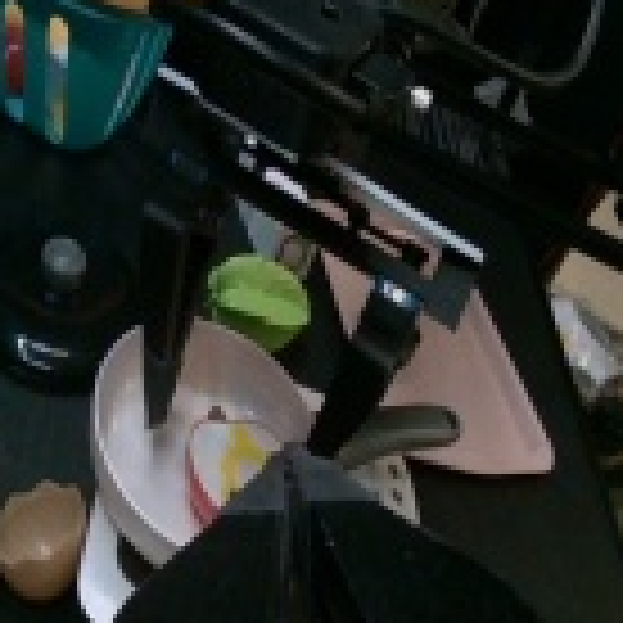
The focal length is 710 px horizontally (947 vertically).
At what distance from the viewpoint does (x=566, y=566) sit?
0.447 m

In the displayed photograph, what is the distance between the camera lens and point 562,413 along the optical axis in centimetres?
54.8

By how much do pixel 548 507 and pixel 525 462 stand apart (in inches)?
1.03

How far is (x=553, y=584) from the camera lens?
1.420 feet

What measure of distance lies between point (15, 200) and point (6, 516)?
0.664 feet

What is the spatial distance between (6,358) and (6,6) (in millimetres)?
196

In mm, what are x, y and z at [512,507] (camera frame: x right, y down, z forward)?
(128, 95, 460)

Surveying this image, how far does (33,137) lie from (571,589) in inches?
16.44

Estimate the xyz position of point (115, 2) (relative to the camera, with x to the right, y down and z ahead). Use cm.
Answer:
(-12.0, -14.1, 43.1)

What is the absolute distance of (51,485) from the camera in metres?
0.302

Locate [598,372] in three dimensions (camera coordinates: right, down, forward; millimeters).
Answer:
(356, 58, 912)

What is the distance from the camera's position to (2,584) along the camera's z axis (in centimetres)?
29.0

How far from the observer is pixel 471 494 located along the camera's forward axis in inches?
17.78

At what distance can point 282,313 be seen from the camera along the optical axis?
439mm

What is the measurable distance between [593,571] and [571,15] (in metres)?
0.512

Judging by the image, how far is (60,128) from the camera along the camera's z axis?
484 millimetres

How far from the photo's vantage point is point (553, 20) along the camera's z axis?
807mm

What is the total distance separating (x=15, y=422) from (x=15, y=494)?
0.034 m
